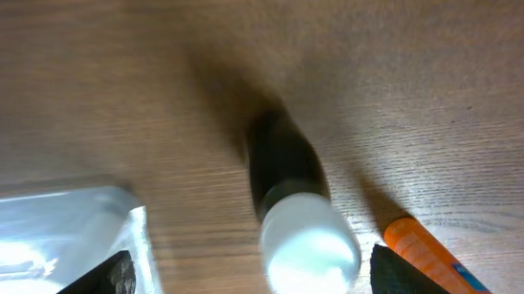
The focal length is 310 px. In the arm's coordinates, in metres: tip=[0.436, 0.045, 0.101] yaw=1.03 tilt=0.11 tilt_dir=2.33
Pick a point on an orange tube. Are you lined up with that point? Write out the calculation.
Orange tube: at (411, 241)
Where the gripper would land: (235, 155)
Error right in the picture ≈ 0.111 m
Error up in the picture ≈ -0.051 m
Picture right, in the arm's axes = (cos(yaw), sin(yaw)) = (cos(1.03), sin(1.03)) = (0.515, 0.857)
Picture up, in the arm's axes = (-sin(yaw), cos(yaw)) = (-0.857, 0.515)
Move = error right × picture right + error up × picture up = 0.111 × (0.515, 0.857) + (-0.051) × (-0.857, 0.515) = (0.101, 0.069) m
Target = tip + move = (0.436, 0.045) + (0.101, 0.069) = (0.537, 0.114) m
Distance to move = √(0.101² + 0.069²) = 0.122 m
Lined up (within 0.02 m)? 0.122 ≥ 0.02, so no
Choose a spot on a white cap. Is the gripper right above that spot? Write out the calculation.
White cap: at (310, 246)
Where the gripper would land: (235, 155)
Error right in the picture ≈ 0.021 m
Error up in the picture ≈ 0.009 m, ignoring height (the point only appears below the landing spot because of the viewpoint)
Picture right, in the arm's axes = (cos(yaw), sin(yaw)) = (cos(1.03), sin(1.03)) = (0.515, 0.857)
Picture up, in the arm's axes = (-sin(yaw), cos(yaw)) = (-0.857, 0.515)
Move = error right × picture right + error up × picture up = 0.021 × (0.515, 0.857) + 0.009 × (-0.857, 0.515) = (0.003, 0.023) m
Target = tip + move = (0.436, 0.045) + (0.003, 0.023) = (0.439, 0.068) m
Distance to move = √(0.003² + 0.023²) = 0.023 m
Lined up (within 0.02 m)? 0.023 ≥ 0.02, so no
